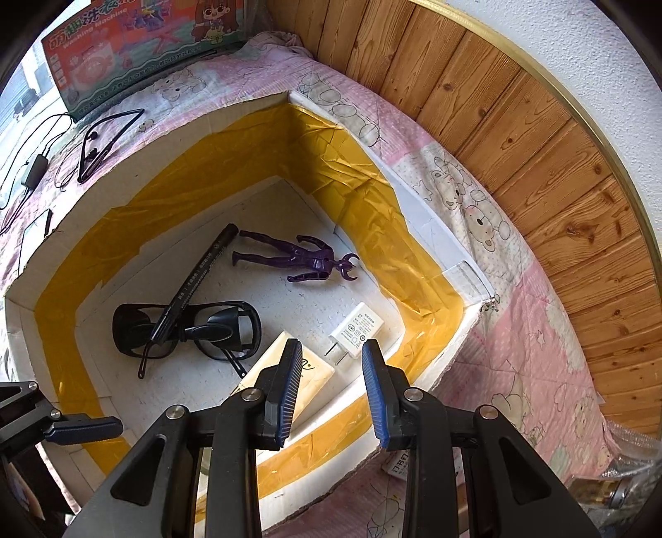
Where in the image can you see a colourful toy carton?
(137, 45)

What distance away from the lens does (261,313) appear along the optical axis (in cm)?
22.4

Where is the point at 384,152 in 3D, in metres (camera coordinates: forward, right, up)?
(0.316, 0.075, 0.178)

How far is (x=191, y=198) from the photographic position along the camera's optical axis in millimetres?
198

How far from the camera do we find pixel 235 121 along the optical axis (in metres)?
0.16

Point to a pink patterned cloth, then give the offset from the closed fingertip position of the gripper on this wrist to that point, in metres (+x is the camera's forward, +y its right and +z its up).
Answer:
(475,198), offset (0.199, 0.219, 0.161)

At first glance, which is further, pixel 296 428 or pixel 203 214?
pixel 203 214

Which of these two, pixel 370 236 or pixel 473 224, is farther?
pixel 473 224

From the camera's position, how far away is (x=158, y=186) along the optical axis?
0.16 m

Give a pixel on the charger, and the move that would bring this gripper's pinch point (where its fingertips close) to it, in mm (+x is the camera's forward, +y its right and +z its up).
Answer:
(357,326), offset (86, 22, -3)

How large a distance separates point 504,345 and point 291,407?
0.30 metres

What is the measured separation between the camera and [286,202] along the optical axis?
0.26 meters

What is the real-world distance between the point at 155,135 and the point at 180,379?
0.34 meters

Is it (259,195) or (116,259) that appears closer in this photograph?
(116,259)

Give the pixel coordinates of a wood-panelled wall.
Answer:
[516, 123]

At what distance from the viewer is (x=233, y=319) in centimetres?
19.0

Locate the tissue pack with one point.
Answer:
(306,372)

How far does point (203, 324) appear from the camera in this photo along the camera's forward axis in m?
0.19

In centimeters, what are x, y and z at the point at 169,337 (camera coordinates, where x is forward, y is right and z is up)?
(17.4, -13.2, -4.6)

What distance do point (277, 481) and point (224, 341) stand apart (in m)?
0.11

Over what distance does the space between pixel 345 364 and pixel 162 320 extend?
0.16 meters

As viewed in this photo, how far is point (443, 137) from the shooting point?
34.6 cm
